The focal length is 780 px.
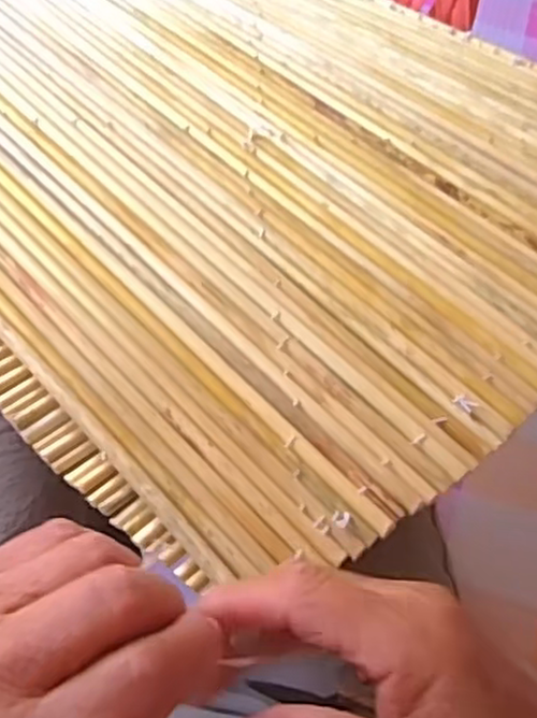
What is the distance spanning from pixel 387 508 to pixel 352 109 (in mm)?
283

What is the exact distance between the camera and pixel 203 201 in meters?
0.466

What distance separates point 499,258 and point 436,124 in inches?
4.60

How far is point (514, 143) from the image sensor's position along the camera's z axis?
0.520 metres

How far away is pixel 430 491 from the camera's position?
1.271 feet

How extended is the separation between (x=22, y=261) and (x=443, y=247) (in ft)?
0.798

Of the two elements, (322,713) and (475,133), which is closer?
(322,713)

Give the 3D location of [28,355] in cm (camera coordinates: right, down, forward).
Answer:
(-12.4, -0.2, 39.3)

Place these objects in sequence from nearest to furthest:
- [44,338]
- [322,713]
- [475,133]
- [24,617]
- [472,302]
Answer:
1. [24,617]
2. [322,713]
3. [44,338]
4. [472,302]
5. [475,133]

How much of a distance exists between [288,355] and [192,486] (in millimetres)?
91

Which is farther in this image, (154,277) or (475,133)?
(475,133)

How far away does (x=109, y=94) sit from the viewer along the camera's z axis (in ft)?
1.666

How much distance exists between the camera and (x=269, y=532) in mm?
367

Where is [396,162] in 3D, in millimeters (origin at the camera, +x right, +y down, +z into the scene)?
(81, -125, 502)

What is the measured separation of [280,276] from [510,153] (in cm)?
18.7

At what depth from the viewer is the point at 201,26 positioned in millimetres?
566

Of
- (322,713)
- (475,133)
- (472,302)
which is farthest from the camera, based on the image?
(475,133)

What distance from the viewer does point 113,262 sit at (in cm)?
43.2

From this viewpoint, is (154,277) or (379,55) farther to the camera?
(379,55)

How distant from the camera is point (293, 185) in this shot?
1.583ft

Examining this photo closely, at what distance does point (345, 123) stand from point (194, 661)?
40.0 cm

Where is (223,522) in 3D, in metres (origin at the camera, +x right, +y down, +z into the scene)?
(-0.022, 0.078, 0.366)

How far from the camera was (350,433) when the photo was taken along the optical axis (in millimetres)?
397
